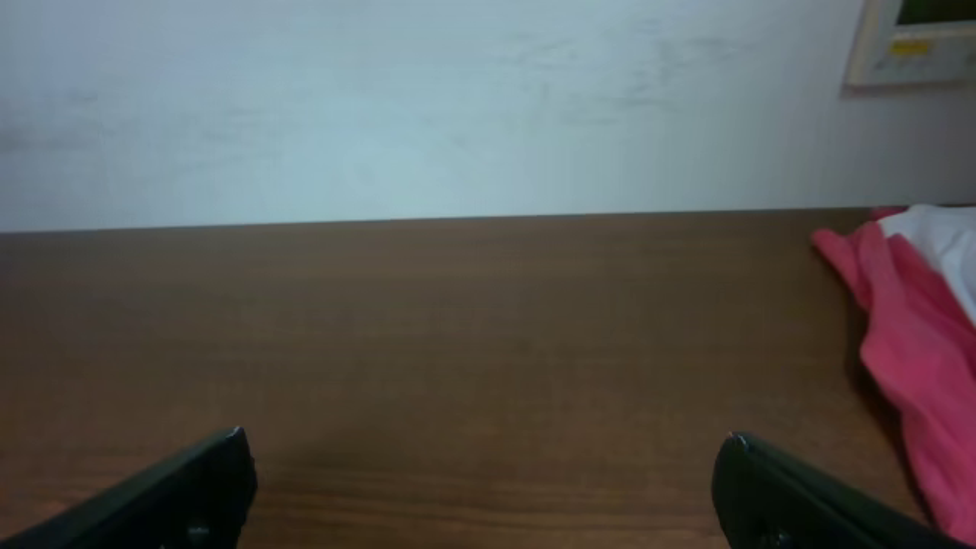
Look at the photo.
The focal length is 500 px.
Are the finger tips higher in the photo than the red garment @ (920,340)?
No.
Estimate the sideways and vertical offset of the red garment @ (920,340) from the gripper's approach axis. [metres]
0.315 m right, 0.121 m down.
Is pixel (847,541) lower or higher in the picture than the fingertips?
Lower.
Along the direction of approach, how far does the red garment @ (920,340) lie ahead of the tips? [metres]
0.233 m.
